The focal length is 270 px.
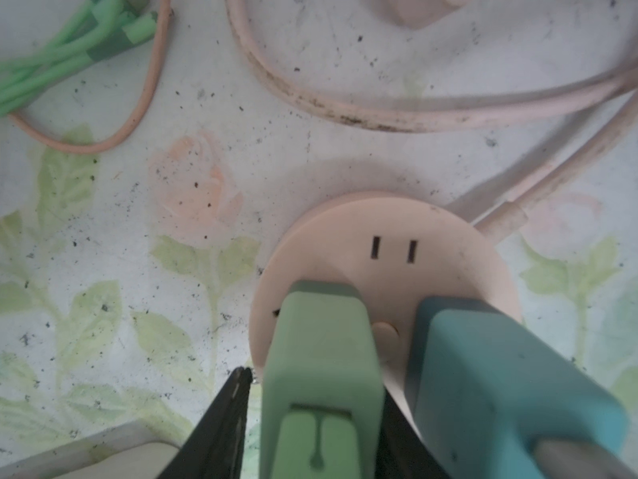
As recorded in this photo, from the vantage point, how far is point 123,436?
15.0 cm

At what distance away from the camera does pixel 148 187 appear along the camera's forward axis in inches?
4.77

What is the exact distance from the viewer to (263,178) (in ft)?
0.392

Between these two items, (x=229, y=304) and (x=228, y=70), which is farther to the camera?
(x=229, y=304)

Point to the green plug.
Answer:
[319, 352]

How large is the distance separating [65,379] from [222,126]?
157 mm

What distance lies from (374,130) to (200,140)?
7.6cm

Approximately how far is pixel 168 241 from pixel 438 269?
118 millimetres

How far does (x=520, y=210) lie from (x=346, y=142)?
2.87 inches

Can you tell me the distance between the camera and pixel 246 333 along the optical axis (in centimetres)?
13.6

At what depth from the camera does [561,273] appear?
126 mm

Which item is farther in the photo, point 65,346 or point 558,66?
point 65,346

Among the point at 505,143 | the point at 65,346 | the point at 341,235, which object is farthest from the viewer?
the point at 65,346

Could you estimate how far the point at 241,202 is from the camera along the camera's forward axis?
12.2 centimetres

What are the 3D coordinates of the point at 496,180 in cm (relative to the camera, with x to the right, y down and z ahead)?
(7.5, -2.4, 11.8)

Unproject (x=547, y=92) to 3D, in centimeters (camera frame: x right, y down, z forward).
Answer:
(9.1, -5.5, 11.1)

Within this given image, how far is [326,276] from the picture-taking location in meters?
0.095

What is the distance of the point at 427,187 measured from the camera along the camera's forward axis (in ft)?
0.390
